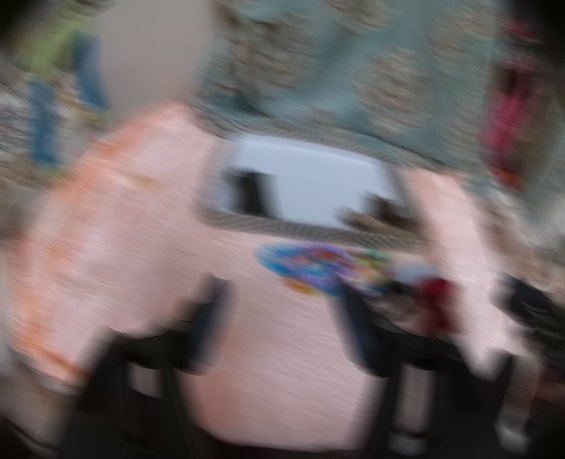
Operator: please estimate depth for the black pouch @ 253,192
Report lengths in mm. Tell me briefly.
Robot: 286 millimetres, roughly.
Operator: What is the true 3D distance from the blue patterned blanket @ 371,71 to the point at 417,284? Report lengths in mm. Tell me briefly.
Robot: Straight line: 476 millimetres.
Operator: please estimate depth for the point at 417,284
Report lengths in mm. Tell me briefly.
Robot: Approximately 226 millimetres.
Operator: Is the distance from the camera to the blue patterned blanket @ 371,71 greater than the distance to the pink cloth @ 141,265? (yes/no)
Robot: Yes
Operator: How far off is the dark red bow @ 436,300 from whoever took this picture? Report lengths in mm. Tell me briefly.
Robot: It's 207 millimetres away.
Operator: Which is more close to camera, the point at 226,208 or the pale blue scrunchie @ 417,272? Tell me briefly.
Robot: It looks like the pale blue scrunchie @ 417,272 is nearer.
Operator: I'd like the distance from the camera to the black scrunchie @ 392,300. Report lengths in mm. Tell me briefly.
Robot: About 249 millimetres.
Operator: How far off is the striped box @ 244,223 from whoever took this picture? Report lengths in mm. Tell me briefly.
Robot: Roughly 267 millimetres.
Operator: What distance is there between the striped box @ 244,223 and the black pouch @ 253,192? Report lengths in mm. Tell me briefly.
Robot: About 47 millimetres apart.
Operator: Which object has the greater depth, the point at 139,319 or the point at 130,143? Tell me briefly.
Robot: My answer is the point at 130,143.
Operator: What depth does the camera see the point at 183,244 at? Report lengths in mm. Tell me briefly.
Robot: Approximately 250 millimetres.
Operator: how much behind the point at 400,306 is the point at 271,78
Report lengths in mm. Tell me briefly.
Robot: Approximately 207 millimetres.
